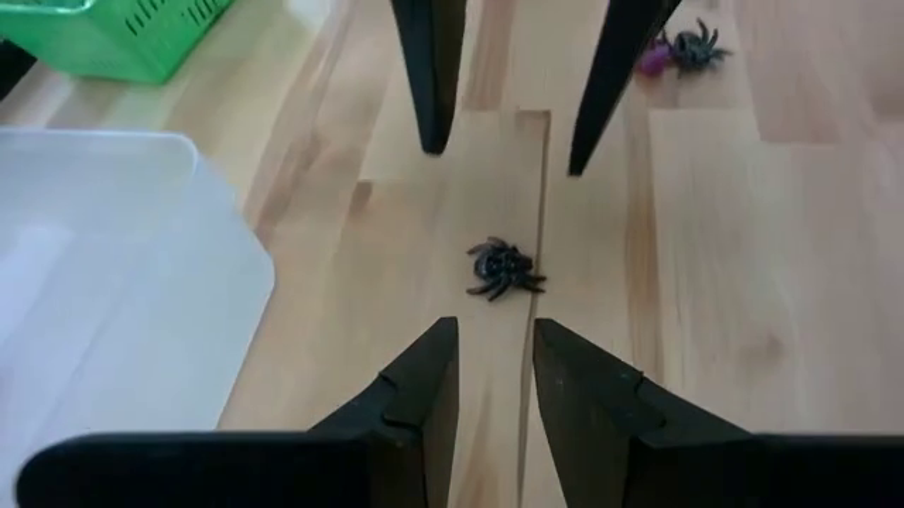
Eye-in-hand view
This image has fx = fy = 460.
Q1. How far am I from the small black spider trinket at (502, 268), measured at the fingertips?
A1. About 7.1 centimeters

